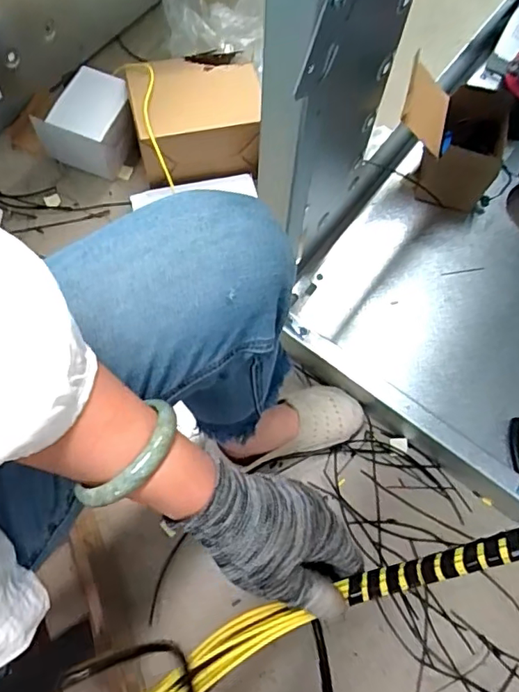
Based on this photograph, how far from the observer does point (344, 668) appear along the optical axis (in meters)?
0.68

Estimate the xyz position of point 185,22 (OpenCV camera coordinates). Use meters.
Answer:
(-0.130, -0.569, 0.961)

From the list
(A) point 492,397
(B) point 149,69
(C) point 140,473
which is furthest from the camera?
(B) point 149,69

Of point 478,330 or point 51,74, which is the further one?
point 51,74

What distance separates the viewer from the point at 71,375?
0.27m

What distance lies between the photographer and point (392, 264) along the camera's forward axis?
872 mm

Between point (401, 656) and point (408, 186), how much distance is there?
70.0 cm

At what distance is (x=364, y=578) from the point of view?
0.36m

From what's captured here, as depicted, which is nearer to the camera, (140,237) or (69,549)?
(140,237)

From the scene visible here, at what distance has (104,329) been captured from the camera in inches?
13.68

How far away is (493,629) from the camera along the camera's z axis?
27.31 inches

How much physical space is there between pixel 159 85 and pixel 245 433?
0.58 metres

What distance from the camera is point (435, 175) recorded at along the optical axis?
832 mm

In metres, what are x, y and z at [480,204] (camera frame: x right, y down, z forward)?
(0.362, -0.231, 0.894)

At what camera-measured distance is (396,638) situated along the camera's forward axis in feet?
2.24

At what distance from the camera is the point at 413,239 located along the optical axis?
88.3cm

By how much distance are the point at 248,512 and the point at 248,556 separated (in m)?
0.03

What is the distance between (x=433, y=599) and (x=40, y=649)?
1.556ft

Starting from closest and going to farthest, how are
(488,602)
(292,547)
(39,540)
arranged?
(292,547), (39,540), (488,602)

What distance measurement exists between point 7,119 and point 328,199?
0.61 m

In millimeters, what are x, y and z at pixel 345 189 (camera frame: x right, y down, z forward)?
(126, -230, 801)

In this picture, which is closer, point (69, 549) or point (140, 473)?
point (140, 473)

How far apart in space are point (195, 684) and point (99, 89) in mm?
817
